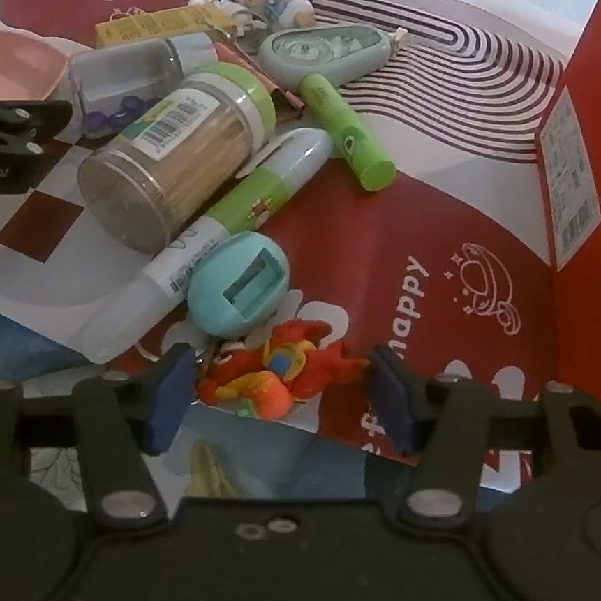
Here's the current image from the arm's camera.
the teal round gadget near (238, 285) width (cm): 4
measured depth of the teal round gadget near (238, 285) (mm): 172
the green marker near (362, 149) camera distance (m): 0.22
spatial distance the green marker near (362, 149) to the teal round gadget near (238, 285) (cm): 9
